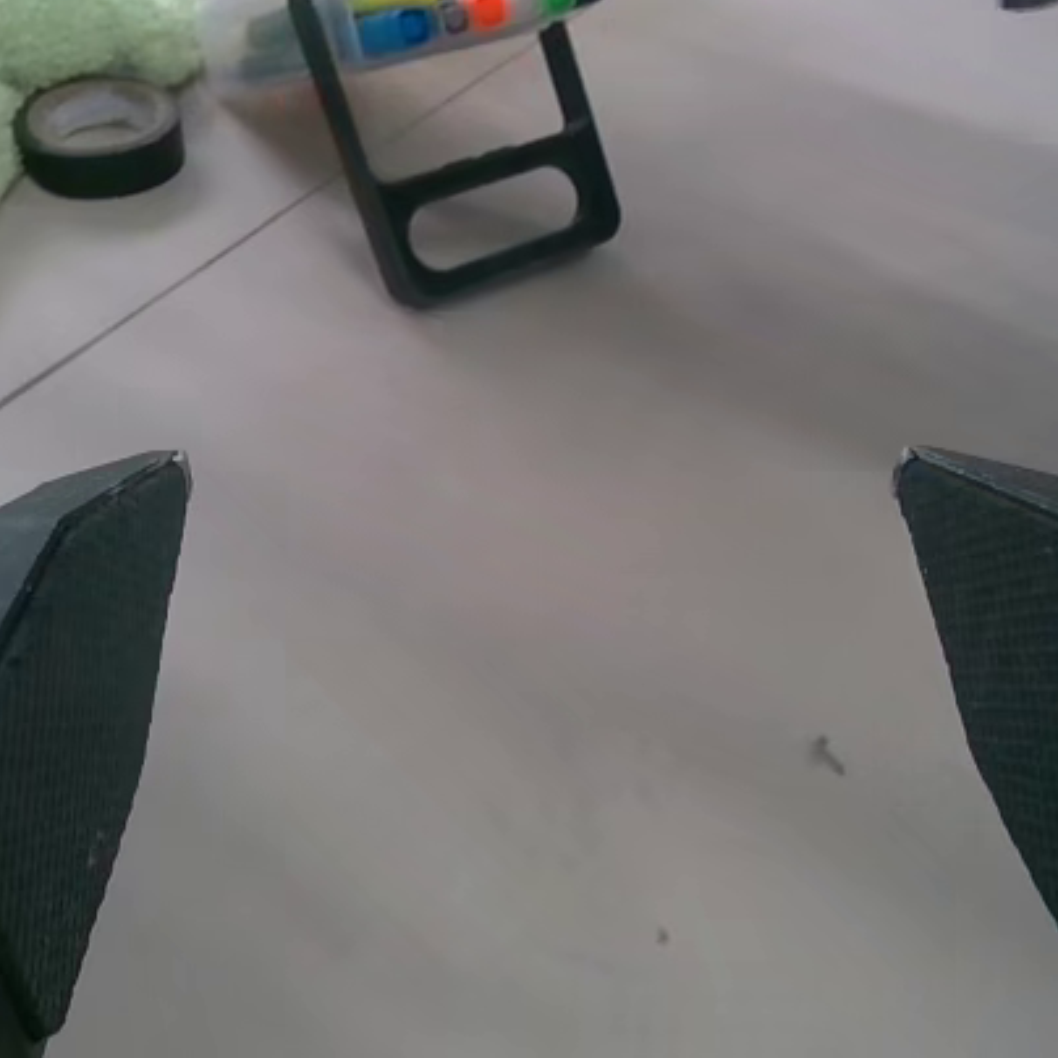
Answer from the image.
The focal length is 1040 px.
| the black tape roll measured width | 4.9 cm |
| lens-to-black tape roll distance | 32.3 cm |
